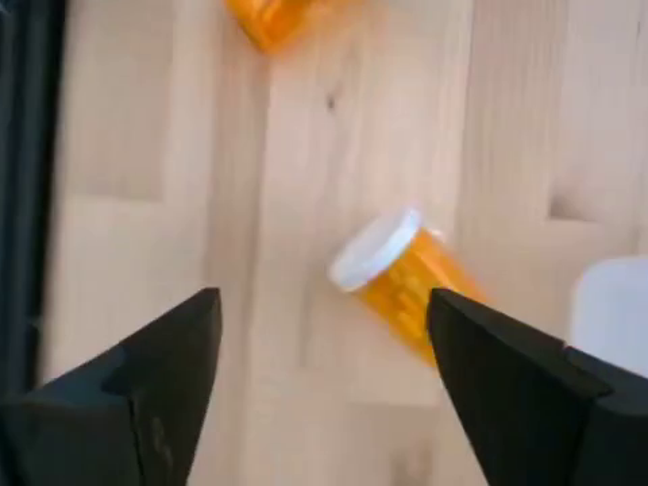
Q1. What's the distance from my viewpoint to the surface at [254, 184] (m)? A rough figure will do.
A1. 0.20 m.

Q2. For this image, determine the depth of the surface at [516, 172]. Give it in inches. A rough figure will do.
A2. 9 in.

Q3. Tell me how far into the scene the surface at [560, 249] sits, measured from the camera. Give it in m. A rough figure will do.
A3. 0.22 m.

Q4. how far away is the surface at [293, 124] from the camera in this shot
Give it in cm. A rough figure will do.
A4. 20 cm.

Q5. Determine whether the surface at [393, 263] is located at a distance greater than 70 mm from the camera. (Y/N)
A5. Y.

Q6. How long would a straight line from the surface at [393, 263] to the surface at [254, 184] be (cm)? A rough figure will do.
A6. 8 cm.

